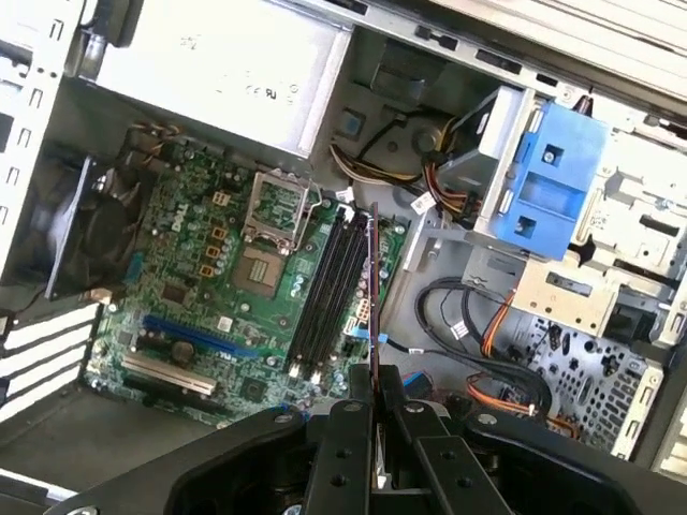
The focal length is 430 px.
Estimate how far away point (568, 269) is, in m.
0.25
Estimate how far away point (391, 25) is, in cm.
23.3
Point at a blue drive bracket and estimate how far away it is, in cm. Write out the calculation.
Location: (556, 161)
Endpoints: (523, 248), (575, 113)
Apparent size = sqrt((575 - 523)^2 + (248 - 113)^2) = 145 px
Actual size ≈ 8.1 cm
Distance = focal length * actual size / apparent size = 430 * 8.1 / 145 = 24.0 cm
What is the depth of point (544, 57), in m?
0.23
